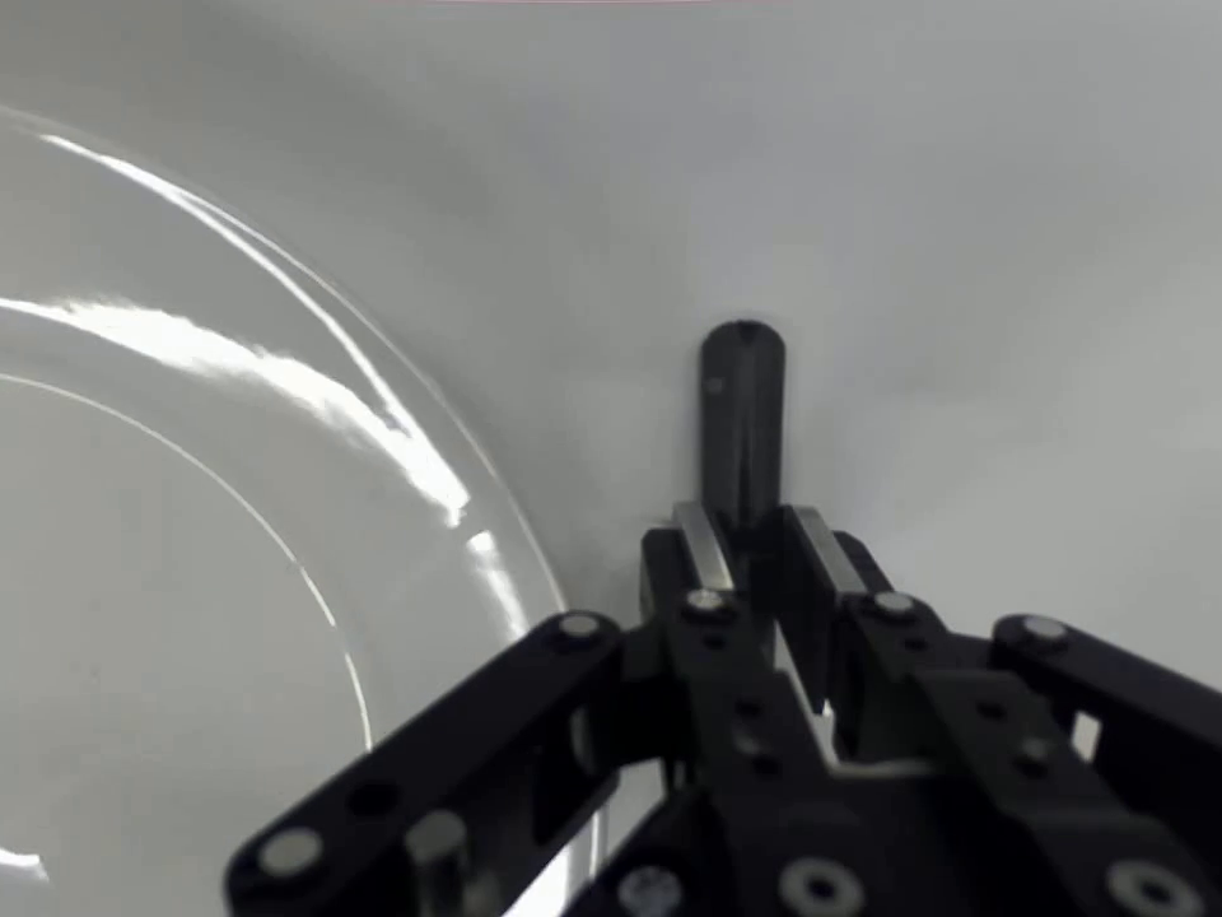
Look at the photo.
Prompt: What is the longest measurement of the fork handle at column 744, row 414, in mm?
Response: about 40 mm

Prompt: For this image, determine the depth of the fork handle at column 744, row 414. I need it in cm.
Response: about 16.1 cm

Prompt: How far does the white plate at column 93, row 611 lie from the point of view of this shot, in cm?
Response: about 18.1 cm

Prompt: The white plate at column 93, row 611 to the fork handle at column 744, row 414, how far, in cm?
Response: about 13.8 cm

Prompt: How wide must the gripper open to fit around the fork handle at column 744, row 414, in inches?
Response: about 0.6 in

